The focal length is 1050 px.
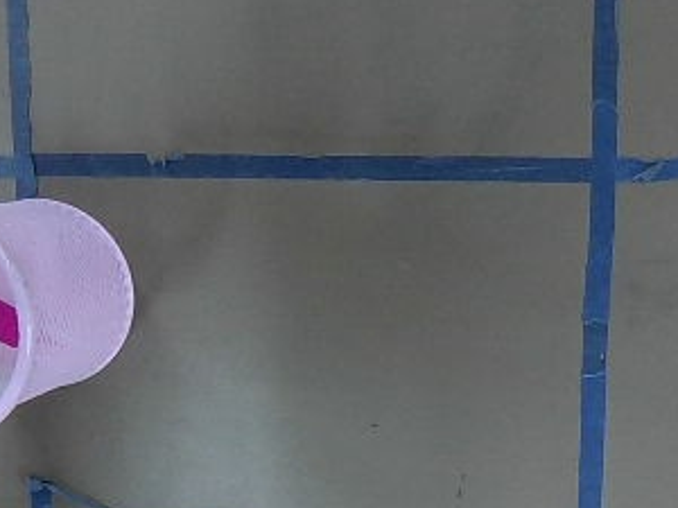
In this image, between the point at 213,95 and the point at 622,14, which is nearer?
the point at 622,14

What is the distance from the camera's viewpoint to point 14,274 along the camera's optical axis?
37.1cm

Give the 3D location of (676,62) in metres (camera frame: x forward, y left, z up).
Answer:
(0.410, -0.132, 0.075)

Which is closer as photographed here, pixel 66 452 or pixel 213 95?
pixel 213 95

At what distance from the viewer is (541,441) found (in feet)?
1.43

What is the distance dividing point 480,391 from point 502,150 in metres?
0.10

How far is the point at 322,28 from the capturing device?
438 millimetres

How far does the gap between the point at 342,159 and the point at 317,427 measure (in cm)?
11.6

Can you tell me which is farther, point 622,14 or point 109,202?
point 109,202

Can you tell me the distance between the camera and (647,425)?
42.4cm

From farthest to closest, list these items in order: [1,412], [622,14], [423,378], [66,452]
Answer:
1. [66,452]
2. [423,378]
3. [622,14]
4. [1,412]

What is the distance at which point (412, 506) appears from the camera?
0.45 meters

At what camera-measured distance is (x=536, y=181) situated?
425 millimetres

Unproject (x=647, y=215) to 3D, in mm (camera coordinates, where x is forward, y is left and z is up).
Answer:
(417, -124, 16)

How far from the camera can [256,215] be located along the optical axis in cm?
45.2

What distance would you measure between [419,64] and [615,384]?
154mm

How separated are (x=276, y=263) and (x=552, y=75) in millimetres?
138

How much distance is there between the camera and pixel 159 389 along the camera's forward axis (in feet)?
1.54

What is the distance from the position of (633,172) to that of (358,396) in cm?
14.8

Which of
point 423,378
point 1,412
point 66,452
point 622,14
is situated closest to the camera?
point 1,412

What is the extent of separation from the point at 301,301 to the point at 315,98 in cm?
8.5

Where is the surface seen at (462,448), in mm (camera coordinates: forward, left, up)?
(442, -52, -83)

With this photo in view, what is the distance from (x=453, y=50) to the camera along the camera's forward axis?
42.8 centimetres
